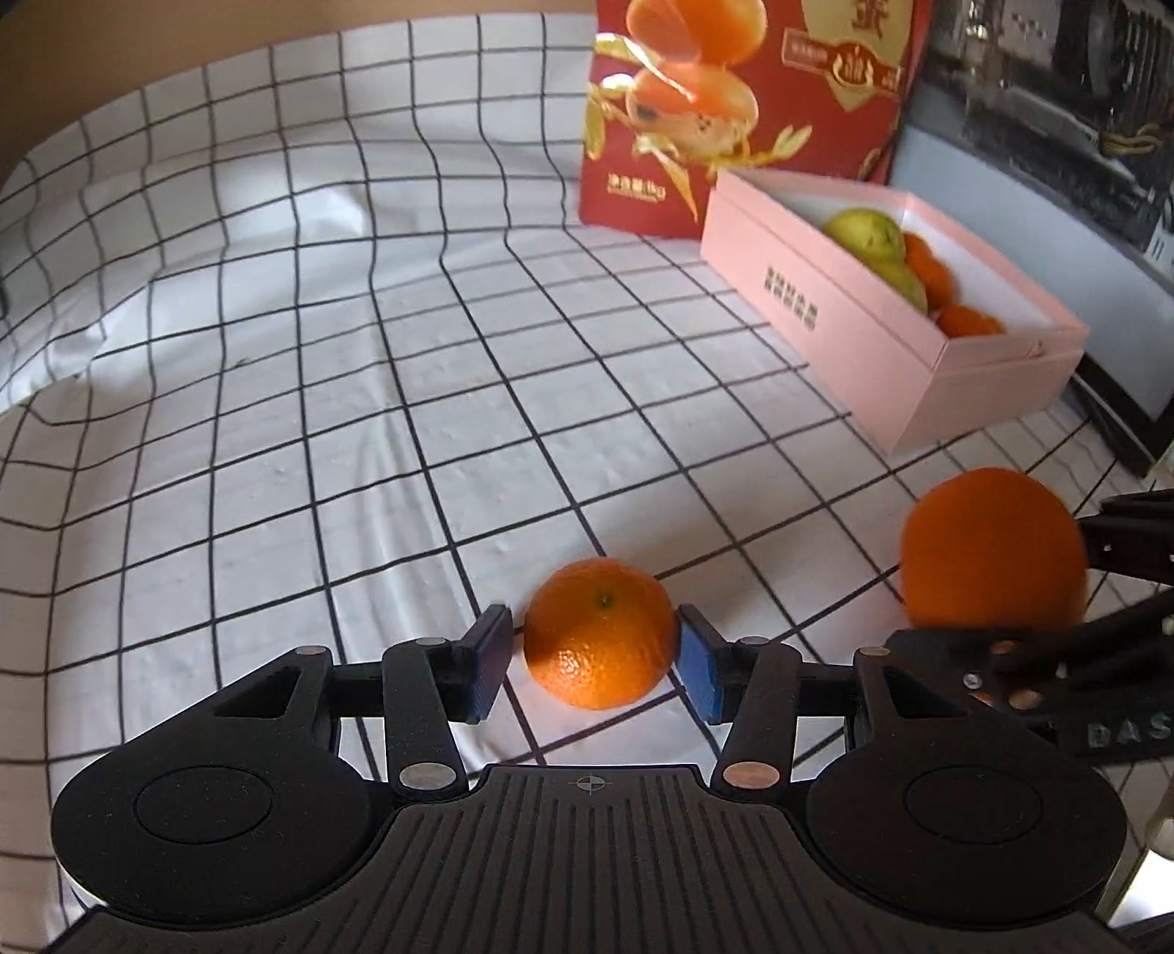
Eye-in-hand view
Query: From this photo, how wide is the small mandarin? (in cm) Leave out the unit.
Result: 3.6
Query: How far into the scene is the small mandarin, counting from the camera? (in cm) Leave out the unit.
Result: 12.0
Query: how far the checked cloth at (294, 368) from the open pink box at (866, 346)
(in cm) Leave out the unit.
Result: 28.1
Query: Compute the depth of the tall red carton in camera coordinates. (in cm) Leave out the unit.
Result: 28.5
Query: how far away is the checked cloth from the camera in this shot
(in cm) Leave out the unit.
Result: 24.9
